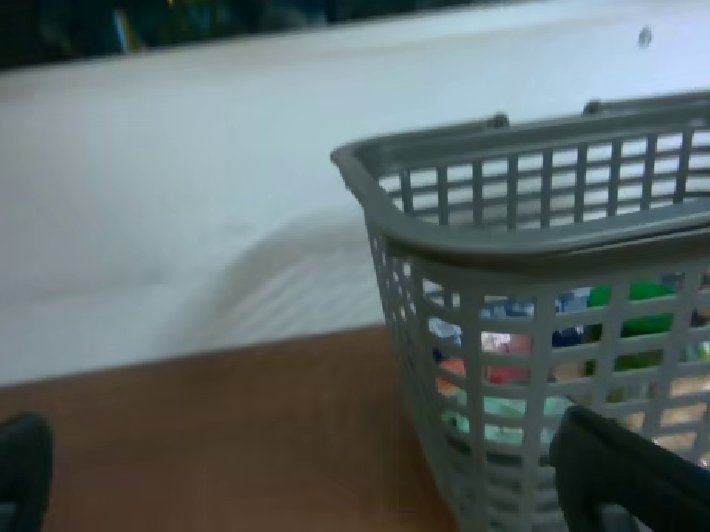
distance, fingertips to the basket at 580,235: 16.1 cm
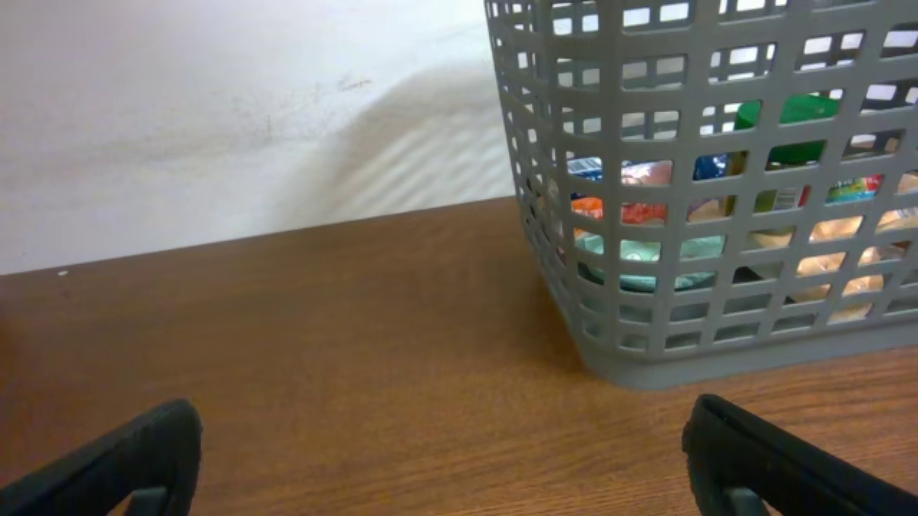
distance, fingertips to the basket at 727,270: 22.6 cm
